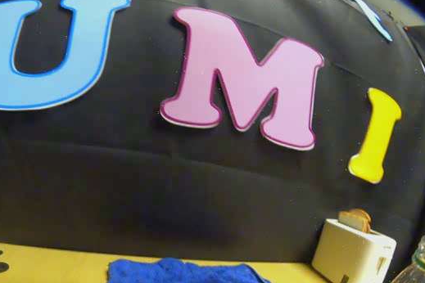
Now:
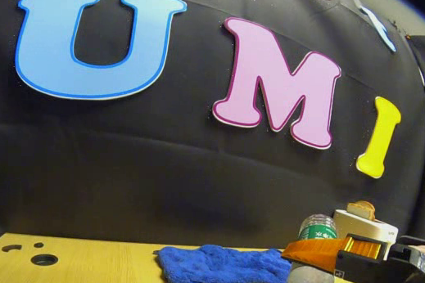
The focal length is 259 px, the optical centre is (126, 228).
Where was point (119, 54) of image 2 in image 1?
[57, 60]
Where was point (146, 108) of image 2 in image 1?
[88, 113]
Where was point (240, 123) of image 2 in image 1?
[195, 123]
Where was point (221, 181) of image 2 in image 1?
[179, 189]
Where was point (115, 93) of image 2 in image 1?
[52, 101]
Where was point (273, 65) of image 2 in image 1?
[235, 56]
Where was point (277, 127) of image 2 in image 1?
[242, 125]
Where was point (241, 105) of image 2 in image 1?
[196, 103]
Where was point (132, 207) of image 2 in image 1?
[83, 217]
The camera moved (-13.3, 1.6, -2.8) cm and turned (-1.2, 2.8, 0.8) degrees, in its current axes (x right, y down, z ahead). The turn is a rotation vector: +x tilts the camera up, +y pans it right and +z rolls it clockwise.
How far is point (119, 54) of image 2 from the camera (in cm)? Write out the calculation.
In image 1: (57, 60)
Lens distortion: too large to triangulate
Depth ≈ 37.8 cm
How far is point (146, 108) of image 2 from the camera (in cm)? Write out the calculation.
In image 1: (88, 113)
Lens distortion: too large to triangulate
Depth ≈ 44.8 cm
